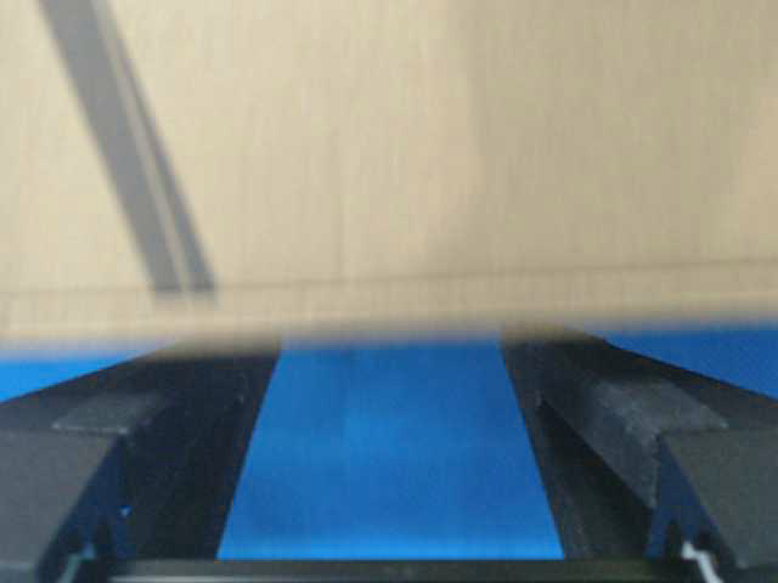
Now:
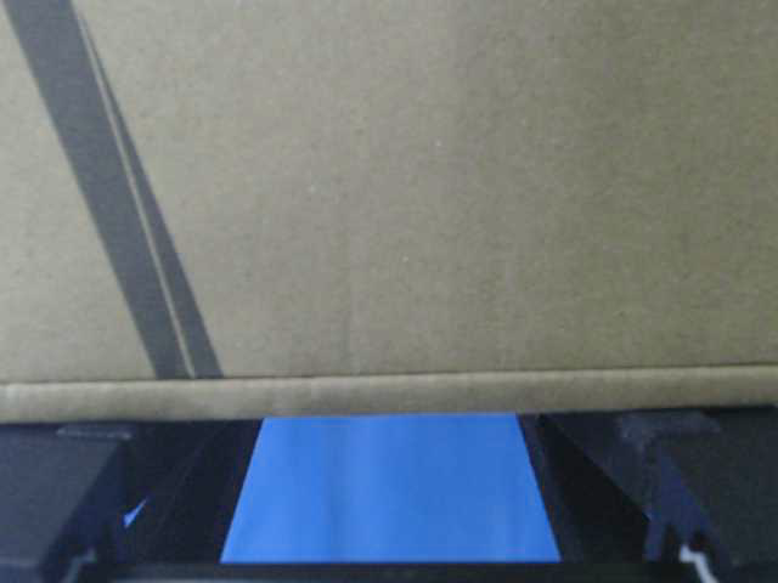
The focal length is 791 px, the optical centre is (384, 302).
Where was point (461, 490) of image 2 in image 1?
out of view
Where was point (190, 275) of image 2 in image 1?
moved
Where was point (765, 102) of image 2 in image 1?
out of view
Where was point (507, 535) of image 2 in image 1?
out of view
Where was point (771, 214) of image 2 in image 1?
out of view
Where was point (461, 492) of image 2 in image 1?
out of view
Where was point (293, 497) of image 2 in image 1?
out of view
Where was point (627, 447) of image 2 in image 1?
on the gripper
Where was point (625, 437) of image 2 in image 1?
on the gripper
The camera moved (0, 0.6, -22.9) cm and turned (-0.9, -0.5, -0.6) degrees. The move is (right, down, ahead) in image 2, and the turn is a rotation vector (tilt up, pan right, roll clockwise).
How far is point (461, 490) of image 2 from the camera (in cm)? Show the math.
In image 1: out of view, so can't triangulate
Depth ≈ 41.0 cm
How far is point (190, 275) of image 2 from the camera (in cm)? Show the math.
In image 1: it moved, so can't triangulate
Depth ≈ 9.0 cm
